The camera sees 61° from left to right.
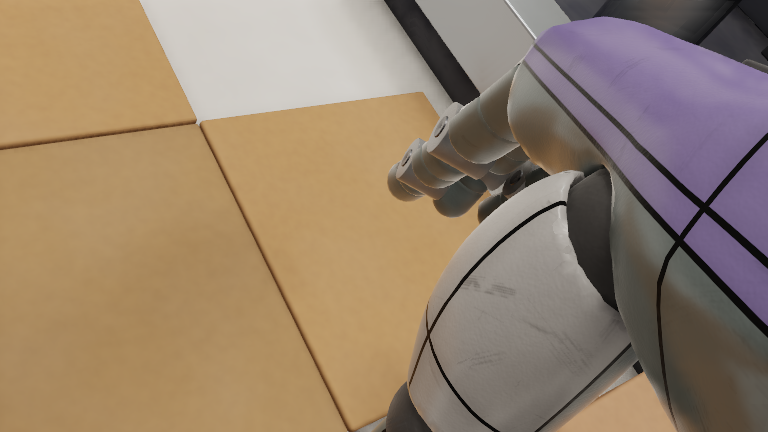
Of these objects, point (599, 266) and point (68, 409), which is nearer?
point (599, 266)

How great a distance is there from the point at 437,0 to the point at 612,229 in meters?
0.333

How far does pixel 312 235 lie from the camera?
300 mm

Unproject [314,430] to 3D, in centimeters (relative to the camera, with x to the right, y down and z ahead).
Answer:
(-2.7, 8.2, 25.1)

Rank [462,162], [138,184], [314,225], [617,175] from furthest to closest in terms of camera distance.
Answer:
[314,225], [138,184], [462,162], [617,175]

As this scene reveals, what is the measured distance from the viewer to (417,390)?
4.15 inches

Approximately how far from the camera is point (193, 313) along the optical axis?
0.848ft

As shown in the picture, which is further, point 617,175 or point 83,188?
point 83,188

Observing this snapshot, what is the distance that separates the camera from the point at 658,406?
27.7 cm

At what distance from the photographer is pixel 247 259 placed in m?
0.282

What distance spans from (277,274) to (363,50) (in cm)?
17.5

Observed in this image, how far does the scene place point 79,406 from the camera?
22.4 centimetres

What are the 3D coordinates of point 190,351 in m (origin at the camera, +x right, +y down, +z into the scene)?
(-0.073, 0.051, 0.250)

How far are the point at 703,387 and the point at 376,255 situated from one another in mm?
245

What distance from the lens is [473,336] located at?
94 millimetres

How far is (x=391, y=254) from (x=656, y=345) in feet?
0.790

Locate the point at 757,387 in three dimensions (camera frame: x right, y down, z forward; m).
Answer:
(0.033, 0.015, 0.059)

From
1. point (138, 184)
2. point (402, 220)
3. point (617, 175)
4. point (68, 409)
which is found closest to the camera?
point (617, 175)

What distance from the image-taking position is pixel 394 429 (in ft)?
0.365

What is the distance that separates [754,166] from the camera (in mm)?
66

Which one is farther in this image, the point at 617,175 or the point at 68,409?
the point at 68,409

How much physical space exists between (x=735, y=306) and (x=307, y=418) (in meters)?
0.213

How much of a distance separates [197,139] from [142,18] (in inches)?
3.08
